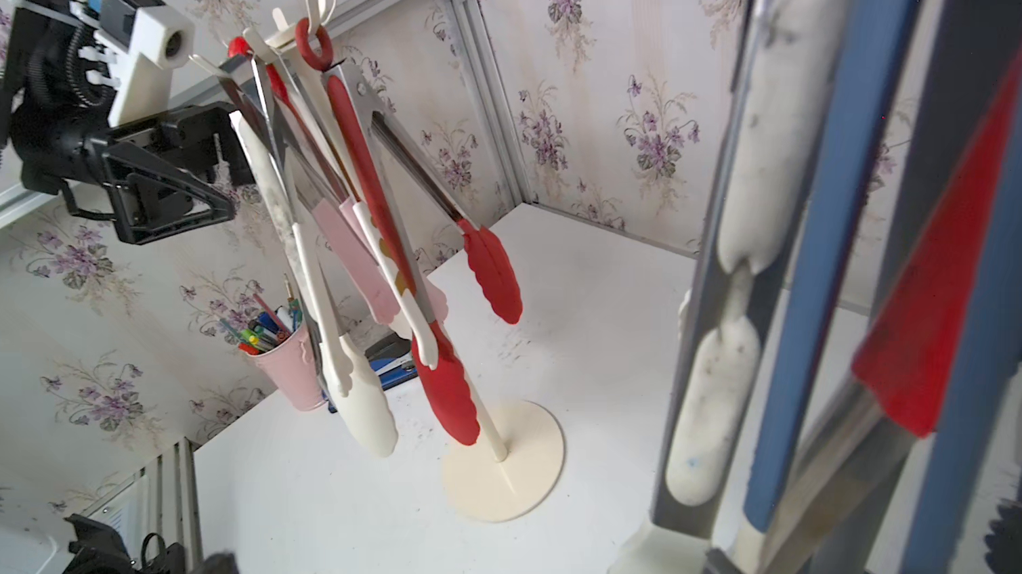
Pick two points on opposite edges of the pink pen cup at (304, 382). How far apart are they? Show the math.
True size: about 10.9 cm
Edges: (279, 344), (319, 406)
Size in the image = sqrt((319 - 279)^2 + (406 - 344)^2) = 74 px
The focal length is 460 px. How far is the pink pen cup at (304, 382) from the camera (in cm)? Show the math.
Distance = focal length * true size / size in the image = 460 * 10.9 / 74 = 67.8 cm
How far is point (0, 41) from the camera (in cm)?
50.8
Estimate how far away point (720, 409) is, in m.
0.116
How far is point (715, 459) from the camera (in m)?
0.123
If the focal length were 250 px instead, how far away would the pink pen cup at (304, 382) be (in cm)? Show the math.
Distance = focal length * true size / size in the image = 250 * 10.9 / 74 = 36.8 cm
